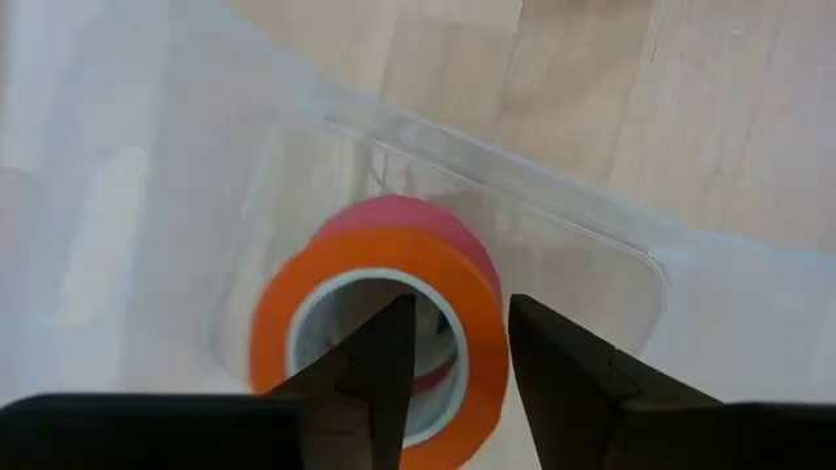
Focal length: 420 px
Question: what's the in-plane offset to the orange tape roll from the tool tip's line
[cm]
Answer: Left: 1.4 cm, up: 1.9 cm

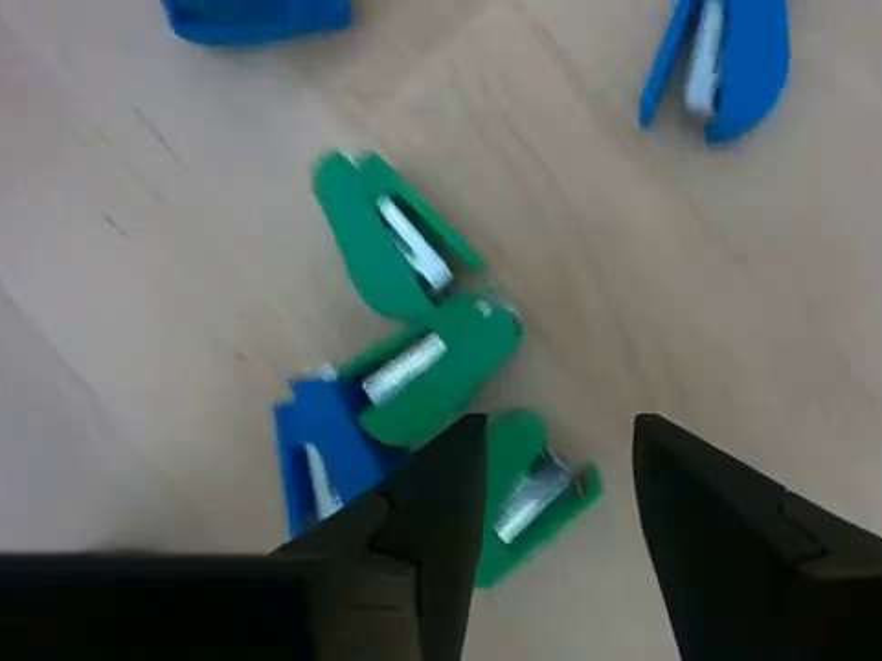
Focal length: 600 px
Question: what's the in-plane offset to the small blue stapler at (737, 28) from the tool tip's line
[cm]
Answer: Right: 3.4 cm, up: 7.2 cm

